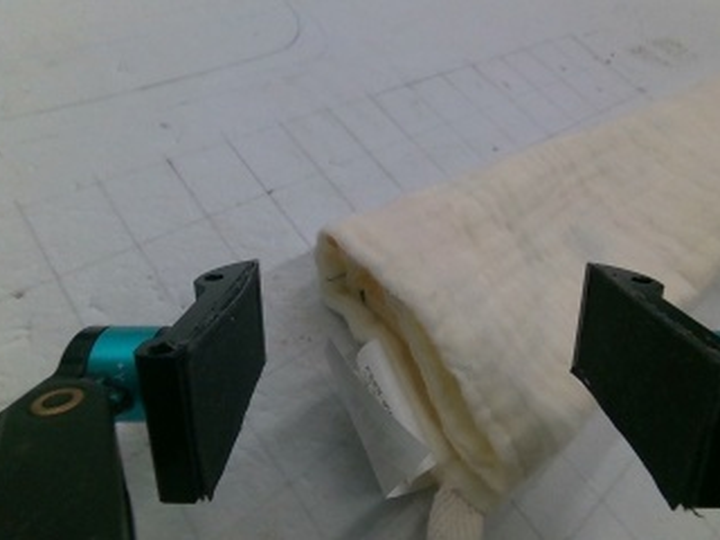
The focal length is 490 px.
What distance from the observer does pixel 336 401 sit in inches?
4.48

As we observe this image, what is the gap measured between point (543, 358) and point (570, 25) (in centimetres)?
22.6

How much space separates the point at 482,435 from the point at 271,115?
12.1 centimetres

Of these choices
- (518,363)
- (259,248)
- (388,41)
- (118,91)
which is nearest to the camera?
(518,363)

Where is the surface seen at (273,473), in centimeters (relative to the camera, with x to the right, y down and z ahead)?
(-1.8, 4.3, 10.2)

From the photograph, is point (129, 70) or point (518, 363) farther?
point (129, 70)

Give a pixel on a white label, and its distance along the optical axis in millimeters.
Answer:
(385,424), 96 millimeters

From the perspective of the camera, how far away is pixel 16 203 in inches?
4.87

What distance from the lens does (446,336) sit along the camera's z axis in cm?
9.9

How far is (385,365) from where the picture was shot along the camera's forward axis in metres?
0.104

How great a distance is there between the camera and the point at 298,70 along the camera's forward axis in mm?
182

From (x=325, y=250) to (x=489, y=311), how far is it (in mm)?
42

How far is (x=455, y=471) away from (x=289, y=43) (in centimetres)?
16.5

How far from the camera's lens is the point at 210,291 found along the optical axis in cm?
8.5

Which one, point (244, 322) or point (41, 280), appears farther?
point (41, 280)

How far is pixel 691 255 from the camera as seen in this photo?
14.9 centimetres

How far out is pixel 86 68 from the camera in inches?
6.16

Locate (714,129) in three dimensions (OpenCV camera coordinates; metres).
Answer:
(0.149, -0.059, 0.199)
